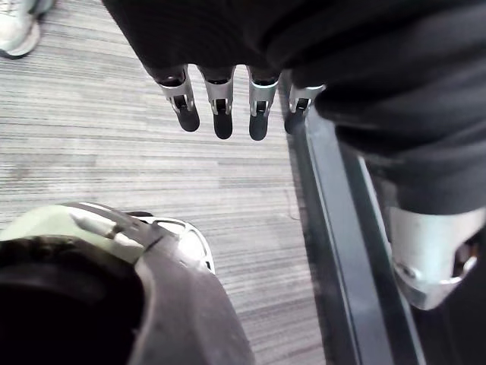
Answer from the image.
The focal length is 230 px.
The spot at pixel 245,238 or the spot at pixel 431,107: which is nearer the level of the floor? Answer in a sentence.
It's the spot at pixel 245,238.
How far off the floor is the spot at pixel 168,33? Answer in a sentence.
Its height is 551 millimeters.
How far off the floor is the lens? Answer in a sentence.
The camera is at 611 millimeters.
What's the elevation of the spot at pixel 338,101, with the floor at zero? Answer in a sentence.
It's 563 millimeters up.
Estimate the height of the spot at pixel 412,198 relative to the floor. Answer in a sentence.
Its height is 559 millimeters.
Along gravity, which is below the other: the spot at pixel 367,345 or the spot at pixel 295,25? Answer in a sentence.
It's the spot at pixel 367,345.
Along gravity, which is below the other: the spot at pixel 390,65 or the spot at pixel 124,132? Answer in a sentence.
It's the spot at pixel 124,132.
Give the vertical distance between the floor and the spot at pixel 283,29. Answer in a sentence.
It's 571 millimeters up.
